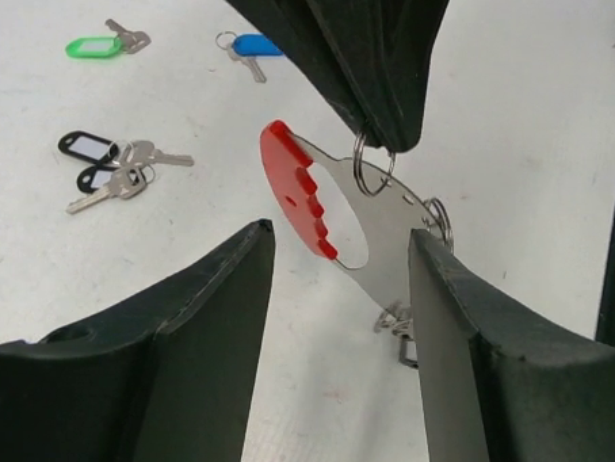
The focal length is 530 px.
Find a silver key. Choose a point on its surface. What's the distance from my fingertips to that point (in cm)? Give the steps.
Where the fingertips would meet: at (338, 238), depth ≈ 14.9 cm
Silver key: at (125, 183), depth ≈ 36.4 cm
Ahead = object depth − fingertip depth = 36.4 − 14.9 = 21.5 cm
Right of the fingertips ≈ -15.3 cm
Down from the fingertips ≈ -1.2 cm
Distance = √(ahead² + right² + down²) = √(21.5² + (-15.3)² + (-1.2)²) = 26.4 cm
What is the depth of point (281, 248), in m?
0.338
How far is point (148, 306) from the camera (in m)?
0.088
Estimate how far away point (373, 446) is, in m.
0.274
